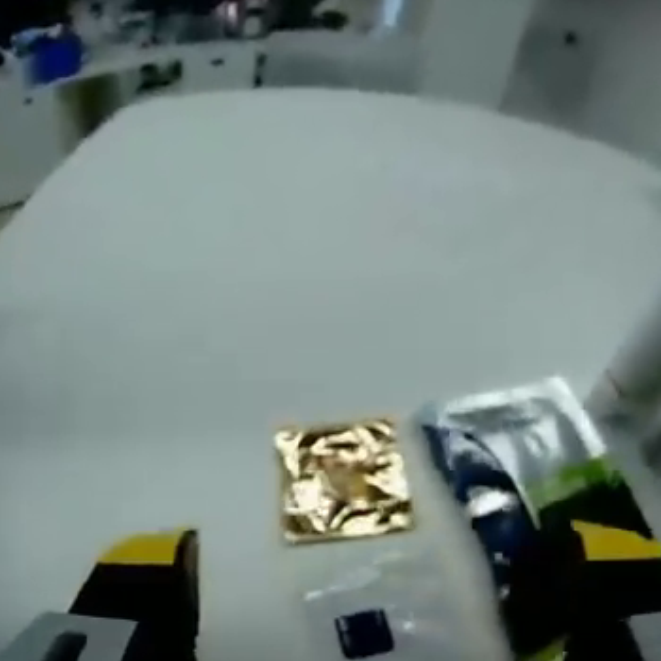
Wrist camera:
What would you say the width of the gold packet is? Give it in cm. Reply in plain English. -> Around 6.2 centimeters, I'd say.
How much distance separates the camera from the gold packet? Give it in cm. Reply in plain English. -> Somewhere near 19.4 centimeters.
